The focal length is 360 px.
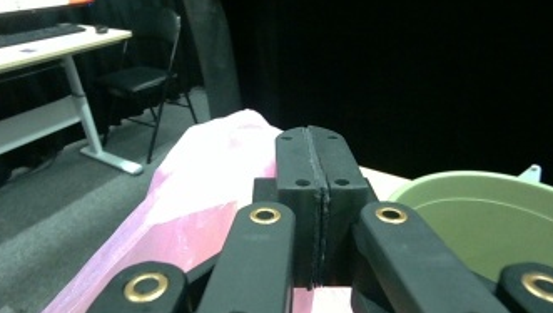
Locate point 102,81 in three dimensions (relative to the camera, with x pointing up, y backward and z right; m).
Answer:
(0.425, -2.041, -0.981)

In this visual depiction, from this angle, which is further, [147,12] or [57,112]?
[147,12]

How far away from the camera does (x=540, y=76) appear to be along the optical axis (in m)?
1.117

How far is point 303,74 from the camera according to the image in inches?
61.33

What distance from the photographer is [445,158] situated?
4.600ft

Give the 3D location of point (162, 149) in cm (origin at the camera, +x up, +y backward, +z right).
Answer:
(4.1, -219.9, -68.8)

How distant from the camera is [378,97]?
4.690 ft

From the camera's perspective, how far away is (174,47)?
6.657 feet

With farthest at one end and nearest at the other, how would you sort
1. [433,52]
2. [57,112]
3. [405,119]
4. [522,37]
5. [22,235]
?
[57,112] → [22,235] → [405,119] → [433,52] → [522,37]

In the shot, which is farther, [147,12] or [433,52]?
[147,12]

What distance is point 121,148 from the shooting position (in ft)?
7.359

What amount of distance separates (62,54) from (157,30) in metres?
0.780

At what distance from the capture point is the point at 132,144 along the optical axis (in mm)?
2265

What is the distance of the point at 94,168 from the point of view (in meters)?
2.051

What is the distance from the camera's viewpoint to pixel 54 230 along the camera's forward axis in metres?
1.611

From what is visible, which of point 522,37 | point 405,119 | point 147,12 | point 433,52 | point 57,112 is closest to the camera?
point 522,37

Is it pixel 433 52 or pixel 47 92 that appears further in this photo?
pixel 47 92

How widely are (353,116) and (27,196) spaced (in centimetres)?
166.1

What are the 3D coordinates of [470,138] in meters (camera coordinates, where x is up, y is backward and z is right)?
(0.067, -1.317, 0.708)

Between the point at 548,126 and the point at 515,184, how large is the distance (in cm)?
103.2

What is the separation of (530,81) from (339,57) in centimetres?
64.6

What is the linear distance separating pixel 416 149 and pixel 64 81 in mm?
1891

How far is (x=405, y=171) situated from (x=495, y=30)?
2.048 feet
